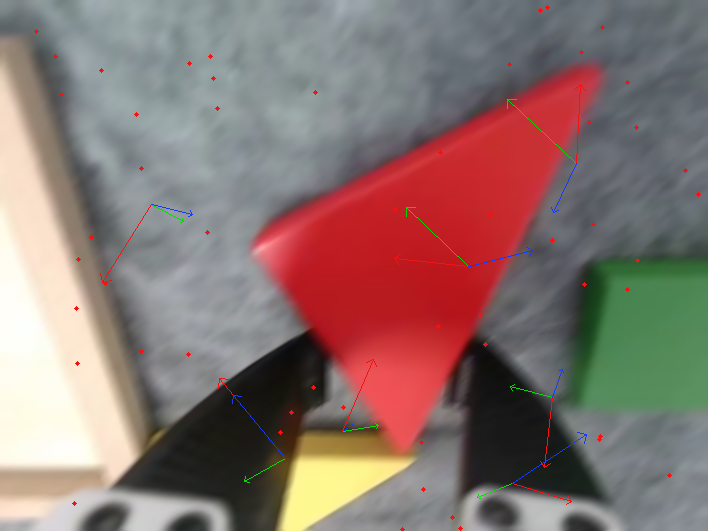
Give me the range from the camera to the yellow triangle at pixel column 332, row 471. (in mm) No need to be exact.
133 mm
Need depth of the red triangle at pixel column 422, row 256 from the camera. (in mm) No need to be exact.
97 mm
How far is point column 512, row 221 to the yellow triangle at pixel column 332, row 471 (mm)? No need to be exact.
82 mm
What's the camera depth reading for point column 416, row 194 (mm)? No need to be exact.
91 mm
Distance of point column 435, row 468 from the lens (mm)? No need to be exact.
142 mm
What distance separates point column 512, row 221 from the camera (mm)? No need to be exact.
93 mm
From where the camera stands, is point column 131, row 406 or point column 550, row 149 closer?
point column 550, row 149
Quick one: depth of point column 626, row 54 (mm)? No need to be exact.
87 mm
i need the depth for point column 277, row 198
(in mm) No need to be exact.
103 mm
